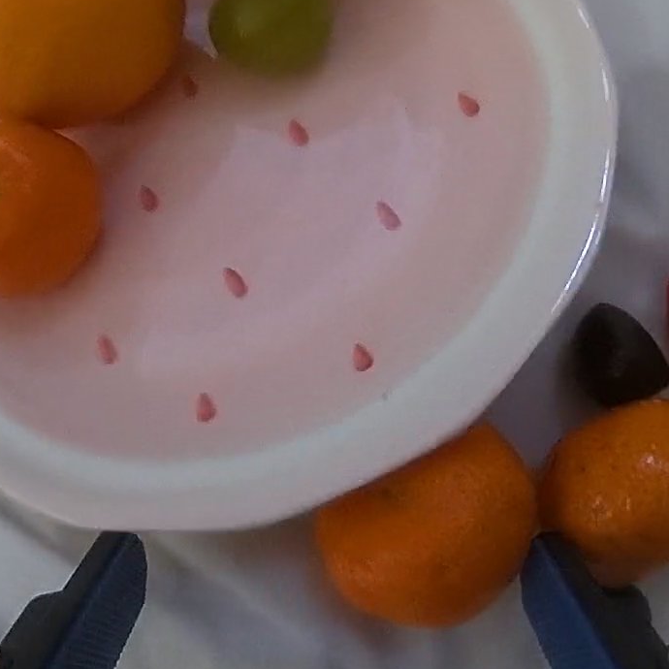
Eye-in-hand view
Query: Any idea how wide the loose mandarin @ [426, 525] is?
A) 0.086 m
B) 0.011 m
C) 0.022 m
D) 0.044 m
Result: D
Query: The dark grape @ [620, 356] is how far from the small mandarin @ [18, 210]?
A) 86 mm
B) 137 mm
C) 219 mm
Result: B
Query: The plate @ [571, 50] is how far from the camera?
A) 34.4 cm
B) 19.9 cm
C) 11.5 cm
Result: C
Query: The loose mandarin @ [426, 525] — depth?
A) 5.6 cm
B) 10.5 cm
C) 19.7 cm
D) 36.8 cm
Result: B
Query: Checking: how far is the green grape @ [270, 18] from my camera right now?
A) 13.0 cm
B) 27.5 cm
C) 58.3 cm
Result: A
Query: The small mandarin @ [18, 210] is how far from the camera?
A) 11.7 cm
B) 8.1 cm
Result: A
